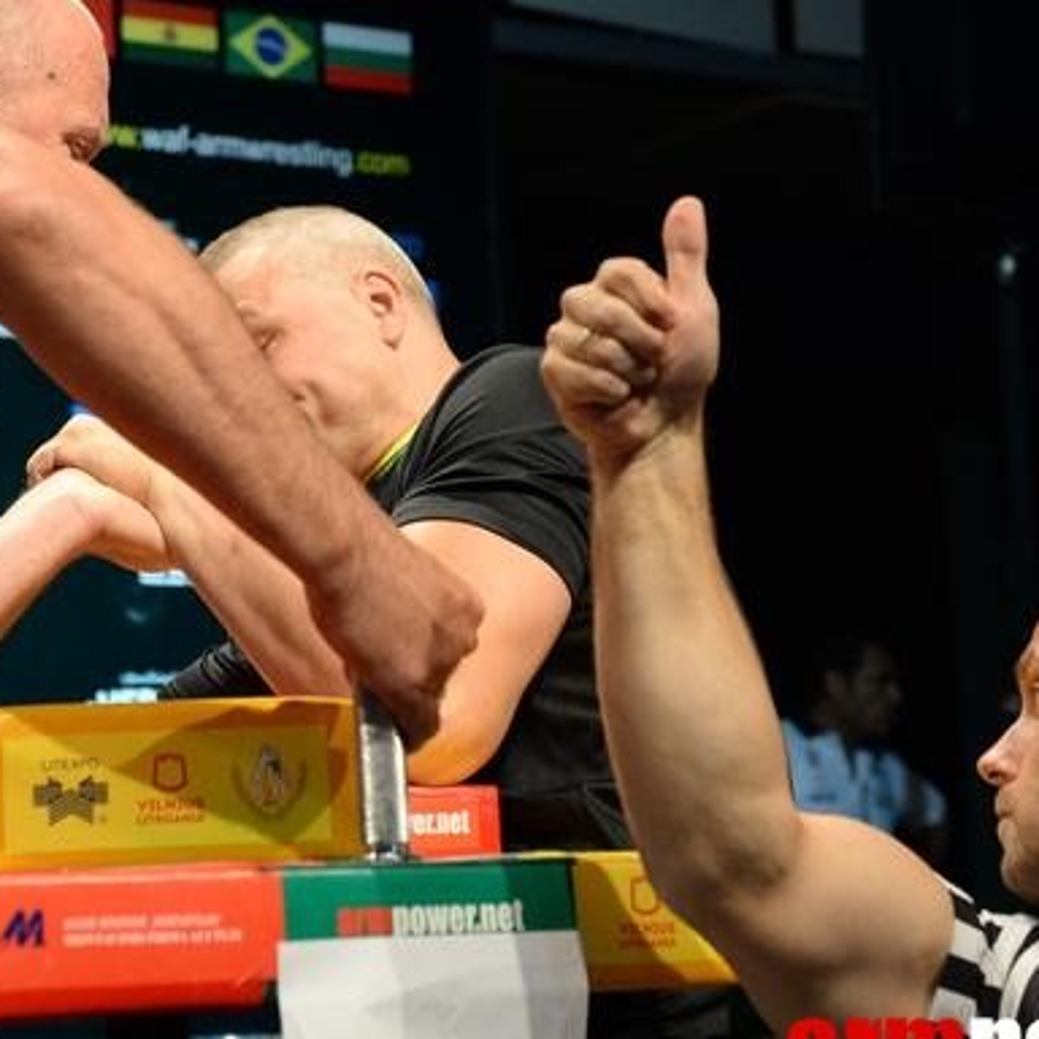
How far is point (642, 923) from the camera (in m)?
1.52
